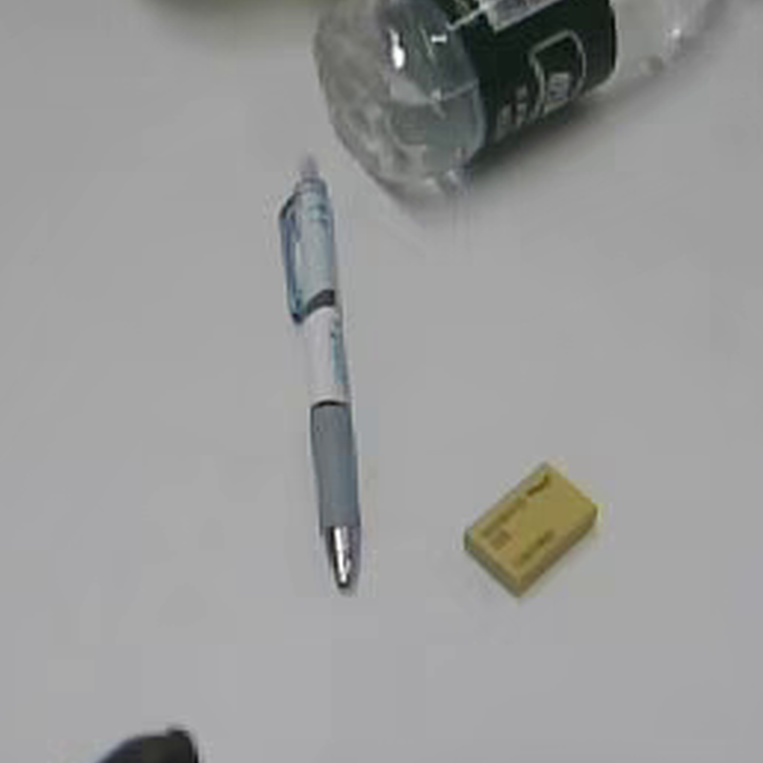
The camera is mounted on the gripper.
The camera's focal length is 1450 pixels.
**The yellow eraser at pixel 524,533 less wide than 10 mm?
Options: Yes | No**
No

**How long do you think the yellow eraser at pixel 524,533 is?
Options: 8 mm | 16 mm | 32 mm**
32 mm

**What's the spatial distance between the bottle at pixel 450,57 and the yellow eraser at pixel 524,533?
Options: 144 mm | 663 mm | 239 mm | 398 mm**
144 mm

